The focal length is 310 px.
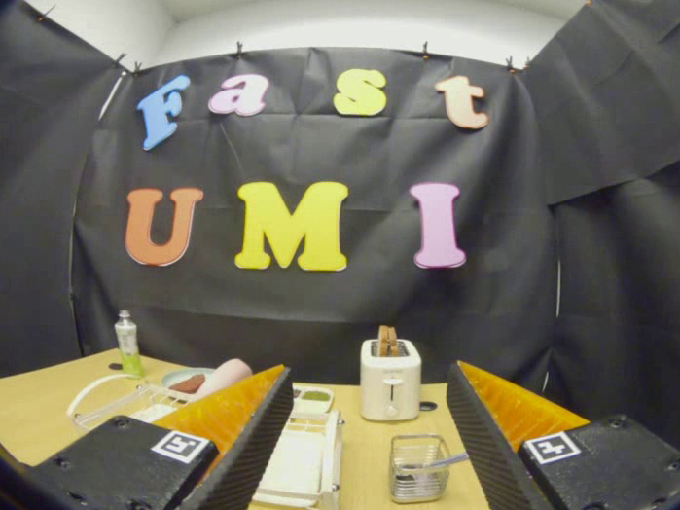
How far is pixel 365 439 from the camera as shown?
1.597ft

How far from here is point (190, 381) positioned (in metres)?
0.692

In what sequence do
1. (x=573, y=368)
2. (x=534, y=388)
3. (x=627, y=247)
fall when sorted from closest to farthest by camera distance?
(x=627, y=247) → (x=573, y=368) → (x=534, y=388)

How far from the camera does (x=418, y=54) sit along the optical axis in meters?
1.034

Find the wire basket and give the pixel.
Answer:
(418,469)

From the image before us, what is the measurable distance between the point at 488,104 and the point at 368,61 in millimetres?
521

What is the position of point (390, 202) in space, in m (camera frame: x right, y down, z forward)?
(0.156, -0.186, 0.958)

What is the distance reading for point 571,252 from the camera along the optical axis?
79.5 centimetres

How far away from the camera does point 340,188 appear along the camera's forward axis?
0.962 metres

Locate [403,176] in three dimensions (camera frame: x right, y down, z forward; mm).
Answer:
(199, -289, 965)

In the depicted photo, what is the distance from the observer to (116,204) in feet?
3.079

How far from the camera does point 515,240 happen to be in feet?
2.969

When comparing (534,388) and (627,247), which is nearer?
(627,247)

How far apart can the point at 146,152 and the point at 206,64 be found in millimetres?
508

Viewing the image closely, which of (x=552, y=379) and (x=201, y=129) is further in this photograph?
(x=201, y=129)

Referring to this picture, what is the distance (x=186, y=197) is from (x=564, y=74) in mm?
1414

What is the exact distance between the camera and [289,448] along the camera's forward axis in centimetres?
42.6

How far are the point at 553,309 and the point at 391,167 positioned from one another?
767mm
